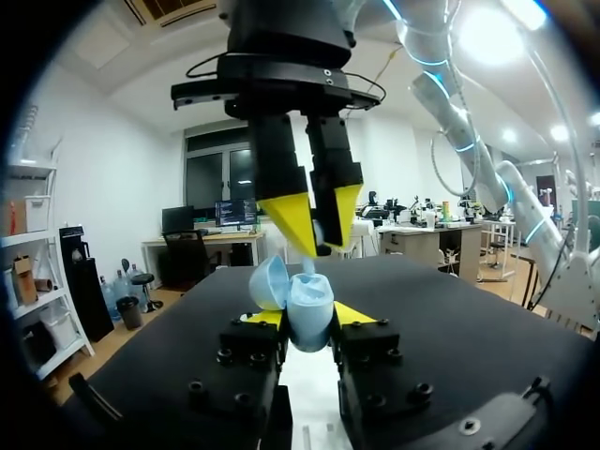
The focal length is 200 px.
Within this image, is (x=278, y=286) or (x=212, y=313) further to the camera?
(x=212, y=313)

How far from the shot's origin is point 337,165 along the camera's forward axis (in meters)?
0.105

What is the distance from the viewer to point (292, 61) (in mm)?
77

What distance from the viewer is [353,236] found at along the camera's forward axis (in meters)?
1.243

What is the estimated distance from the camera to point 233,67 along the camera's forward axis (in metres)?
0.067

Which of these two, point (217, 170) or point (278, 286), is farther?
point (217, 170)

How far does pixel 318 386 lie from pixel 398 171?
10.257 feet

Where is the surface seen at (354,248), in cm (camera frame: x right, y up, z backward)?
(31.3, -13.5, -131.6)

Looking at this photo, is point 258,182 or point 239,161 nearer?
point 258,182

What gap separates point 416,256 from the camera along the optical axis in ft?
4.826

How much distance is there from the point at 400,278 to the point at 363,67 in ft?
7.451

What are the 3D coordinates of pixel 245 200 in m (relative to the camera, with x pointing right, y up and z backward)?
(-0.803, 0.365, -2.386)

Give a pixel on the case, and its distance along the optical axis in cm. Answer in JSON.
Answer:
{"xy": [309, 314], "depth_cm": 9.7}

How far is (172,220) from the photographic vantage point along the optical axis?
2.258m

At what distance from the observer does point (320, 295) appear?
10.3 cm

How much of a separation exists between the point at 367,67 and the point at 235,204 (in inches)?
91.07

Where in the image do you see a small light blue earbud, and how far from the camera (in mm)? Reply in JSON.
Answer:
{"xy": [309, 267], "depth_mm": 111}

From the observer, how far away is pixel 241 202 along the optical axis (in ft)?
7.813

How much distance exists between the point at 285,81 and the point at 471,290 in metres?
0.464
